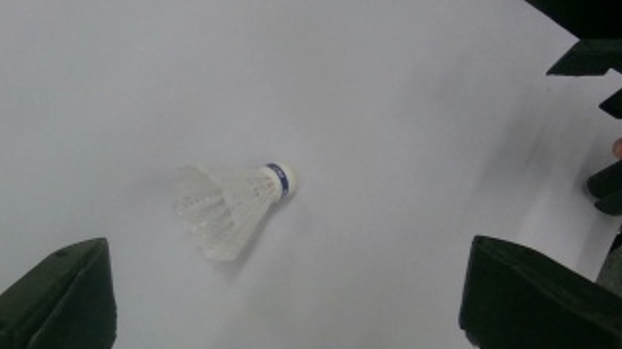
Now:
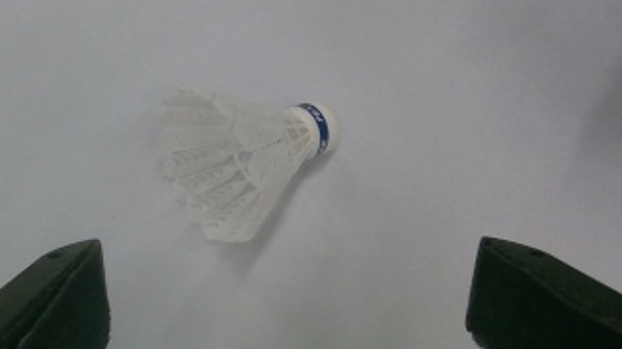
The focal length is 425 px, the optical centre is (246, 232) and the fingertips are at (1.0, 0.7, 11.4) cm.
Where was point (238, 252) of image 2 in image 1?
[227, 267]
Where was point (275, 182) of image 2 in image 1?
[251, 219]
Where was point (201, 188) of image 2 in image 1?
[202, 222]
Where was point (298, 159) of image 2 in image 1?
[267, 204]
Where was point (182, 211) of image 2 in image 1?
[189, 238]
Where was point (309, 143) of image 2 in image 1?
[274, 192]
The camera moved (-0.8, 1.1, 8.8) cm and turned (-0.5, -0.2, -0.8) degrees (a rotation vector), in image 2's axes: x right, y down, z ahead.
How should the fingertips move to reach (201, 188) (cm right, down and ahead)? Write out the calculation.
Same point in image 1: (202, 222)
Lens distortion: small
With the camera's turn undone = (202, 222) rotated by (0.5, 0.2, 0.8) degrees = (204, 218)
Disparity in y = 218 - 188 = 30 px
Pixels from centre = 218 - 232 = -14 px
Depth = (focal length · move down - pixels from centre · move ahead) / disparity = (425 · 1.1 - (-14) · 8.8) / 30 = (467.5 - (-123.2)) / 30 = 590.7 / 30 = 19.7 cm
Right of the camera = (x - centre x) · depth / focal length = (201 - 246) · 19.7 / 425 = -2.1 cm
Down from the camera = (y - centre y) · depth / focal length = (188 - 232) · 19.7 / 425 = -2.0 cm
Offset = (right, down, depth) - fingertips = (-2.1, -2.0, 19.7) - (1.0, 0.7, 11.4) = (-3.1, -2.7, 8.3) cm
Would the fingertips close on that exact spot? no
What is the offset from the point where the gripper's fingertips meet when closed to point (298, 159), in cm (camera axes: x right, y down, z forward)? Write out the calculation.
Same point in image 1: (267, 204)
Lens distortion: small
With the camera's turn undone = (267, 204) rotated by (0.5, 0.2, 0.8) degrees = (269, 201)
Disparity in y = 201 - 159 = 42 px
Pixels from centre = 201 - 232 = -31 px
Depth = (focal length · move down - pixels from centre · move ahead) / disparity = (425 · 1.1 - (-31) · 8.8) / 42 = (467.5 - (-272.8)) / 42 = 740.3 / 42 = 17.6 cm
Right of the camera = (x - centre x) · depth / focal length = (298 - 246) · 17.6 / 425 = 2.2 cm
Down from the camera = (y - centre y) · depth / focal length = (159 - 232) · 17.6 / 425 = -3.0 cm
Offset = (right, down, depth) - fingertips = (2.2, -3.0, 17.6) - (1.0, 0.7, 11.4) = (1.2, -3.7, 6.2) cm
Would the fingertips close on that exact spot? no
